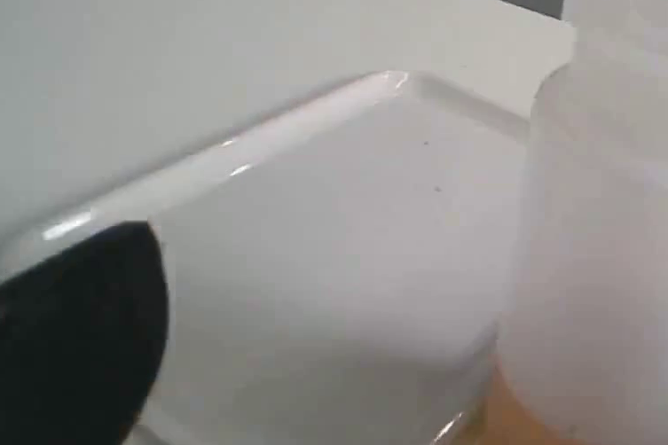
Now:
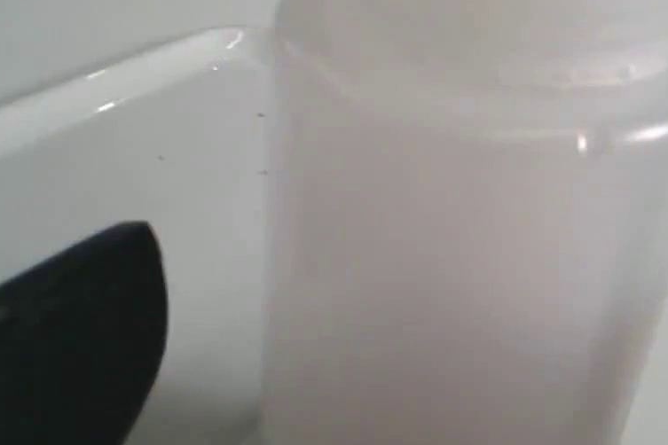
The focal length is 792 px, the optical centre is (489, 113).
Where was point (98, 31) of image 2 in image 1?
[289, 73]
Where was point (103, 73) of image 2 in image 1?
[302, 109]
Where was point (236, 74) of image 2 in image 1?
[398, 110]
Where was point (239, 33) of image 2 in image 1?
[405, 75]
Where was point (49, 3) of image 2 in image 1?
[249, 50]
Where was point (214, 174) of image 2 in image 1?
[395, 192]
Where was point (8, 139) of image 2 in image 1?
[243, 162]
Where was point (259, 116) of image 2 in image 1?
[421, 145]
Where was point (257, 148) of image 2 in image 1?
[424, 172]
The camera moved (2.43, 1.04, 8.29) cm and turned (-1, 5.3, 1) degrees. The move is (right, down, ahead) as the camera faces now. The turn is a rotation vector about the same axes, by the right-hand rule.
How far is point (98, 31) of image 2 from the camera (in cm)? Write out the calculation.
In image 1: (289, 73)
Lens distortion: small
Without the rotation = (289, 73) rotated by (1, -5.3, -1) degrees = (208, 62)
Disparity in x = 208 - 98 = 110 px
Pixels from centre = 208 - 489 = -281 px
Depth = (focal length · move right - pixels from centre · move ahead) / disparity = (792 · 2.43 - (-281) · 8.29) / 110 = (1924.56 - (-2329.49)) / 110 = 4254.05 / 110 = 38.7 cm
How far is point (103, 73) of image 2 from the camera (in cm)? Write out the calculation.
In image 1: (302, 109)
Lens distortion: small
Without the rotation = (302, 109) rotated by (1, -5.3, -1) degrees = (222, 99)
Disparity in x = 222 - 103 = 119 px
Pixels from centre = 222 - 489 = -267 px
Depth = (focal length · move right - pixels from centre · move ahead) / disparity = (792 · 2.43 - (-267) · 8.29) / 119 = (1924.56 - (-2213.43)) / 119 = 4137.99 / 119 = 34.8 cm
